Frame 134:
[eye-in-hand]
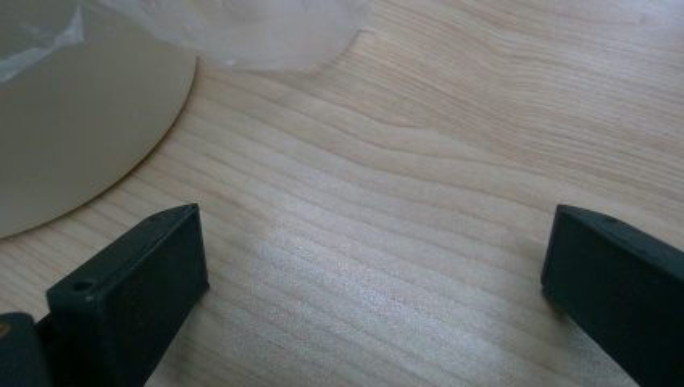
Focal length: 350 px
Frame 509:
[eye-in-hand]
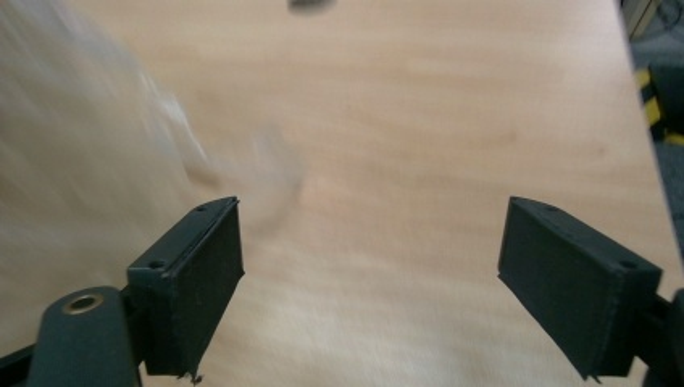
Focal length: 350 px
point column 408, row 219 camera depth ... 0.169 meters
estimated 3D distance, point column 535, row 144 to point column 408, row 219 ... 0.083 meters
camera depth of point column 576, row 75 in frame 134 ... 0.132 meters
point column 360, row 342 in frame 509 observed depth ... 0.139 meters
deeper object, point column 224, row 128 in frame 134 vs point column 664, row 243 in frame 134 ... Point column 224, row 128 in frame 134
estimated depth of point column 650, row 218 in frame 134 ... 0.108 meters
